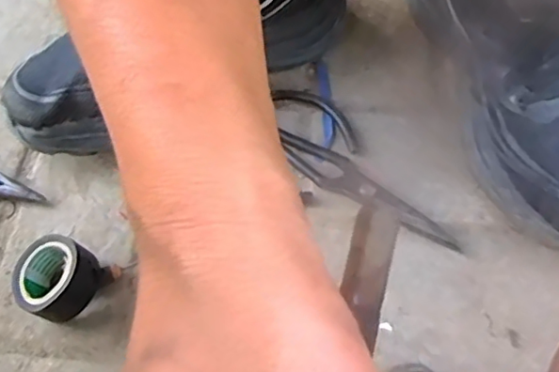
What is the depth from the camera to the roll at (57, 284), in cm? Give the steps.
Edges: (77, 242), (29, 313)
Physical size across the line of sight ≈ 5.2 cm
Size in the image = √((77 − 29)² + (313 − 242)²) = 86 px
Focal length ≈ 590 px
Distance from the camera = focal length × physical size ÷ size in the image = 590 × 5.2 ÷ 86 = 35.7 cm
